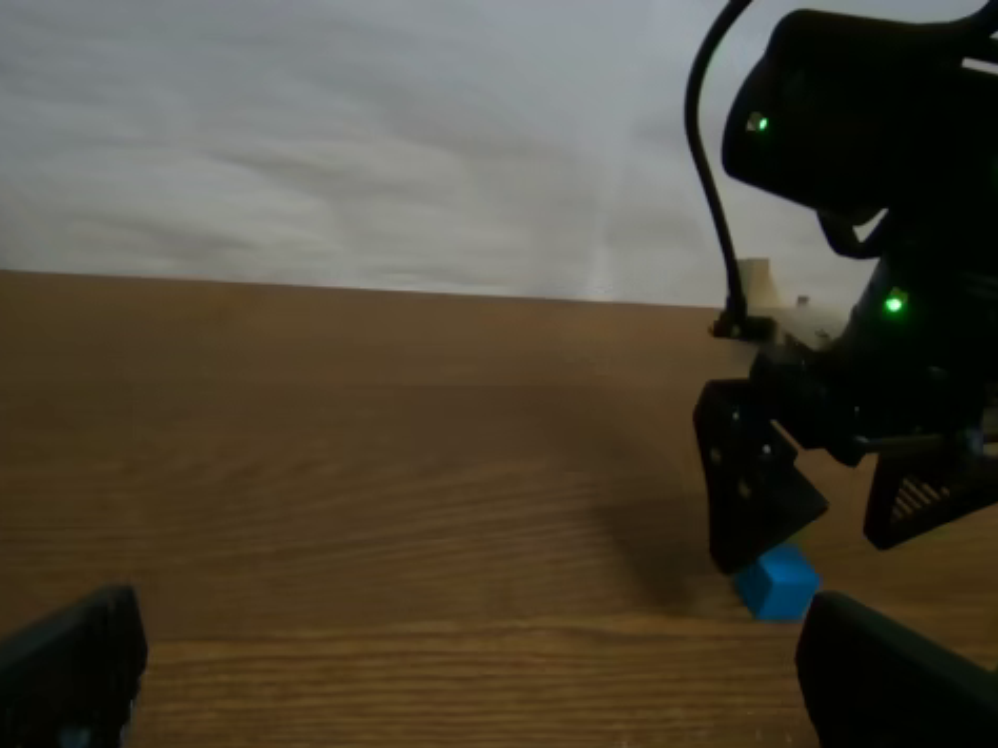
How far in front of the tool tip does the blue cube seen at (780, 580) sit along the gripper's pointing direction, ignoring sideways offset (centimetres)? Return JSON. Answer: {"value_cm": 19.3}
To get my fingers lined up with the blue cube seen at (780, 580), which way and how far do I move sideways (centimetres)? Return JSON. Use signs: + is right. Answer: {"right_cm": 14.3}
